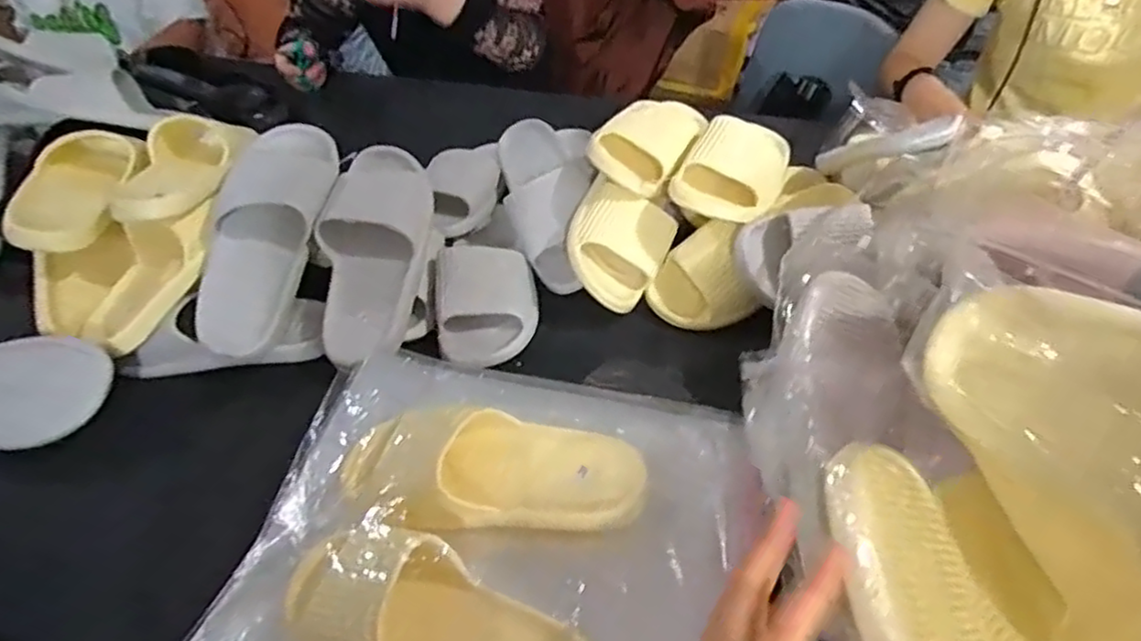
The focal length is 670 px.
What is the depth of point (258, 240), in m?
0.712
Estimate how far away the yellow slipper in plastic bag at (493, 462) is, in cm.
54.0
